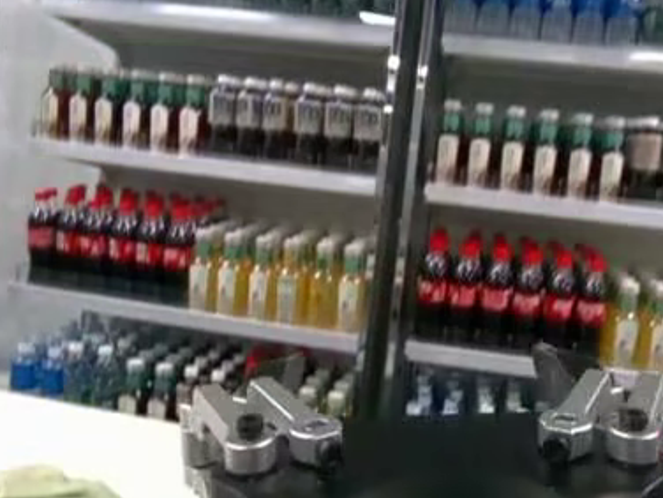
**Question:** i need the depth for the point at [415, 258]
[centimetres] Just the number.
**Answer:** 129.2

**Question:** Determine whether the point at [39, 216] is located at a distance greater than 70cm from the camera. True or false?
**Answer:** true

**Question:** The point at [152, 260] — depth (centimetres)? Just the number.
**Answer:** 146.0

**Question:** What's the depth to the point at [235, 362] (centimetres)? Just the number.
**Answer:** 154.1

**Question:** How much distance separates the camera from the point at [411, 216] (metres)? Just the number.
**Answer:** 1.218

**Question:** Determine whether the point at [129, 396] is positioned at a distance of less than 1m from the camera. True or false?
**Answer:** false

